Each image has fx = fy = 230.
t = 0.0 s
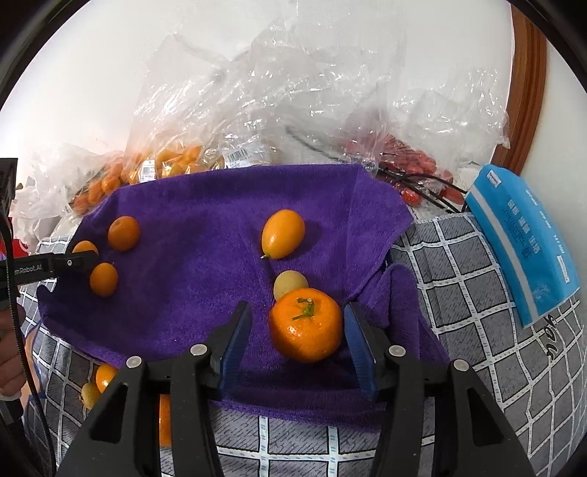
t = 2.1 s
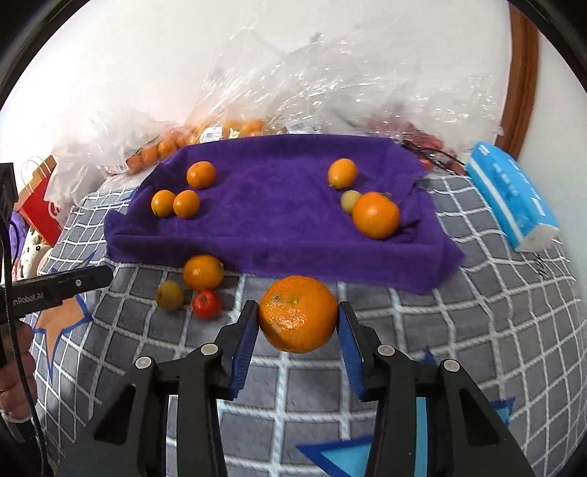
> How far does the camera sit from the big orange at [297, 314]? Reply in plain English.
That's 0.102 meters.
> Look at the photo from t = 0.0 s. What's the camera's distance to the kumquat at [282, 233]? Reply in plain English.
I'd estimate 0.171 meters.
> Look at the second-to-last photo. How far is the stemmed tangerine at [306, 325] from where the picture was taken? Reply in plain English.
0.106 meters.
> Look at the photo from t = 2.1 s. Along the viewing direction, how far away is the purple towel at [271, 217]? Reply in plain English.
Somewhere near 0.234 meters.
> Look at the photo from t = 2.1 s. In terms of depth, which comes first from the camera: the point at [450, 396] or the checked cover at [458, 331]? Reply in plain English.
The point at [450, 396] is nearer.
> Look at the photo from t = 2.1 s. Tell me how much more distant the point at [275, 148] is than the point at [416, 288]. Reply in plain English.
Roughly 0.137 meters.
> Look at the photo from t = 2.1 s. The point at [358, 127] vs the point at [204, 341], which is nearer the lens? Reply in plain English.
The point at [204, 341] is the nearer one.
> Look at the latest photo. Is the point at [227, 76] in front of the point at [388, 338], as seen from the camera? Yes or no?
No
